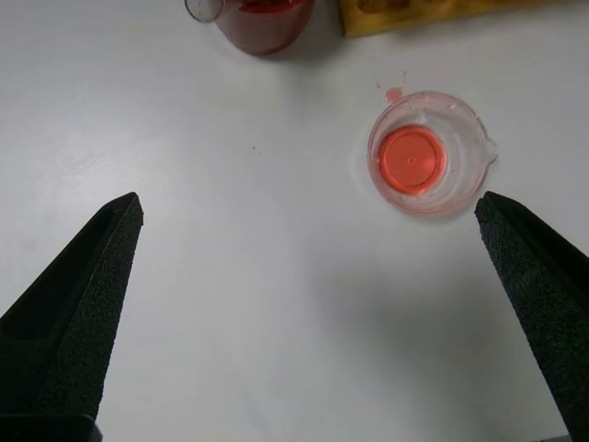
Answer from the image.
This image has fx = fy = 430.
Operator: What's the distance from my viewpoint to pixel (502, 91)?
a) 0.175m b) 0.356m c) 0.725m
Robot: b) 0.356m
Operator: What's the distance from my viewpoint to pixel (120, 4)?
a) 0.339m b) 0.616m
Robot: a) 0.339m
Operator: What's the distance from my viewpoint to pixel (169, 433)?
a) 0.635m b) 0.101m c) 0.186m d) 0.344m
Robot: d) 0.344m
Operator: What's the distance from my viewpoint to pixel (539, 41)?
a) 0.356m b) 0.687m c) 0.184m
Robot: a) 0.356m
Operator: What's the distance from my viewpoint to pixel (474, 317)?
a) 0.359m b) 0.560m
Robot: a) 0.359m
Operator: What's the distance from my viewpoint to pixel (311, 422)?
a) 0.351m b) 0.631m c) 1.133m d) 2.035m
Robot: a) 0.351m
